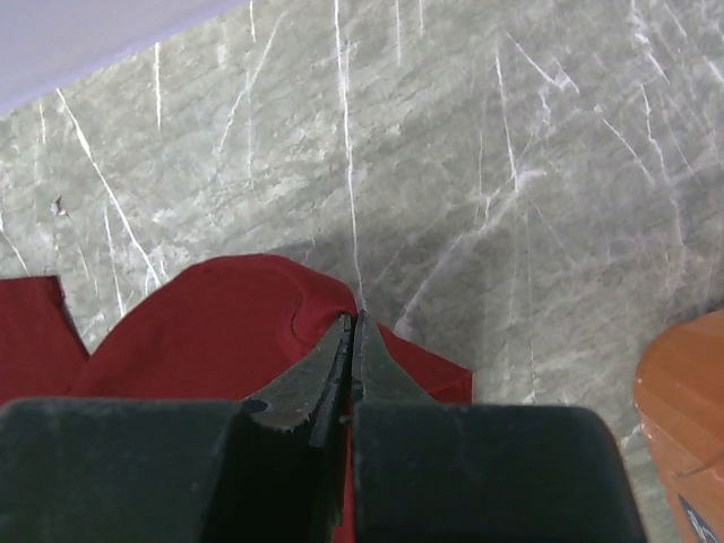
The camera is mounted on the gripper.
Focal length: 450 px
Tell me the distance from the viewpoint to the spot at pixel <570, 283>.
Estimated at 12.3 in.

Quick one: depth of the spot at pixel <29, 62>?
I'd estimate 13.5 in.

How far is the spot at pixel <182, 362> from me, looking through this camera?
The camera is 13.8 in from the spot at pixel <182, 362>.

